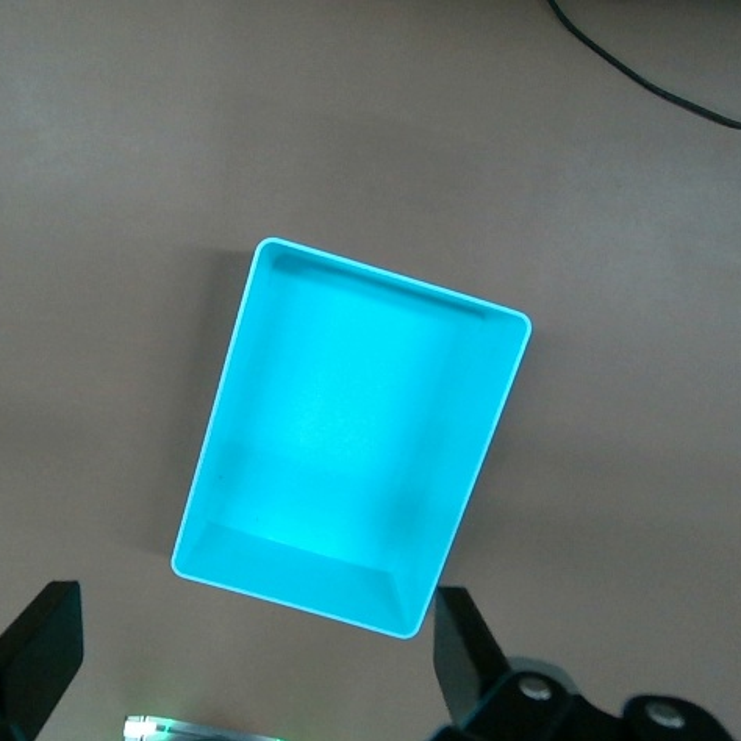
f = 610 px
[INFO] lateral correction for the turquoise bin located at (486, 430): Right by 0.172m.
[INFO] the turquoise bin located at (486, 430) observed depth: 0.522m.
